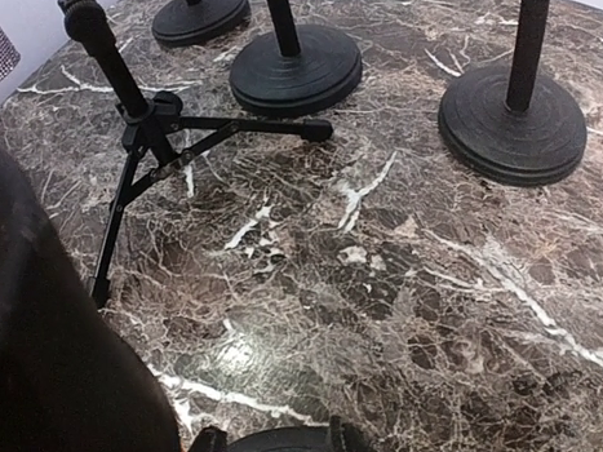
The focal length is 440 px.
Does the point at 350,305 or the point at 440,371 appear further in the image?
the point at 350,305

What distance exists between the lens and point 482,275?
23.4 centimetres

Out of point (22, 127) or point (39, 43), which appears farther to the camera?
point (39, 43)

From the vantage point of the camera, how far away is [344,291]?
245 millimetres

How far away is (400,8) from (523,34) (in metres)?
0.20

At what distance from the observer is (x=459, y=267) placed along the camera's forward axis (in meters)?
0.24

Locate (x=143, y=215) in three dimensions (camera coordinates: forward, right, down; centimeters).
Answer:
(30.4, -11.3, -0.8)

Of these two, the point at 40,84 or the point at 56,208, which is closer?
the point at 56,208

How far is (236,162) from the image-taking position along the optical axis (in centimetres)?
31.5

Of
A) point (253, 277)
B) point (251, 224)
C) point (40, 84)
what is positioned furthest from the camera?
point (40, 84)

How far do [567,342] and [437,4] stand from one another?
1.108 ft

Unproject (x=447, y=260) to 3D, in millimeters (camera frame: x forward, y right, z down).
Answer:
(244, 83, 20)

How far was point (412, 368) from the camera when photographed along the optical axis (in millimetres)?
214

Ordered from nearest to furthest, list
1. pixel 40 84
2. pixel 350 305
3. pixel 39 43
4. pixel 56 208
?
pixel 350 305 < pixel 56 208 < pixel 40 84 < pixel 39 43

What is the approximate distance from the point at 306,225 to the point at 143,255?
0.364ft

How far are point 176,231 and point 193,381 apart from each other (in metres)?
0.10

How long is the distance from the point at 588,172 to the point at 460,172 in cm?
9.3

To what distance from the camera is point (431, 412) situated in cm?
19.9

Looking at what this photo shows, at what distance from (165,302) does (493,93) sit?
10.22 inches

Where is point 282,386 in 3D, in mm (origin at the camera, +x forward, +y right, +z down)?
(220, -9, 84)

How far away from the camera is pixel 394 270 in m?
0.25

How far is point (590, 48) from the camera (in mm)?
322

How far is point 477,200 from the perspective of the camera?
0.26 meters
